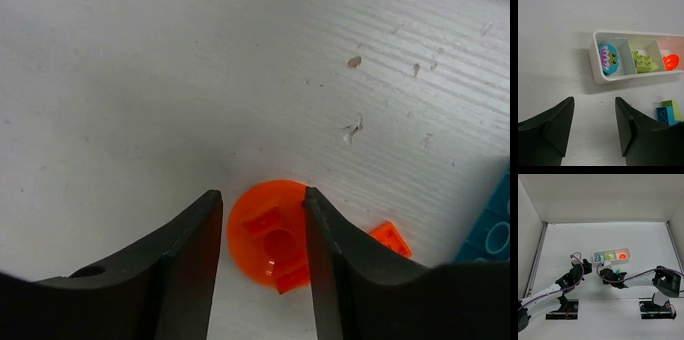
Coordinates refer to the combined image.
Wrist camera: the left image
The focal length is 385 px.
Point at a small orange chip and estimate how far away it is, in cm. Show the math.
Location: (392, 236)
Edge pixels: (377, 226), (409, 248)
Apparent span = √((409 − 377)² + (248 − 226)²) = 39 px
Actual span ≈ 1.5 cm
Depth = focal length × actual span / apparent span = 385 × 1.5 / 39 = 14.8 cm
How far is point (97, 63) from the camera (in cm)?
16.1
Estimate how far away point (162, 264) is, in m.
0.078
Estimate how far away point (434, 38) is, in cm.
15.0
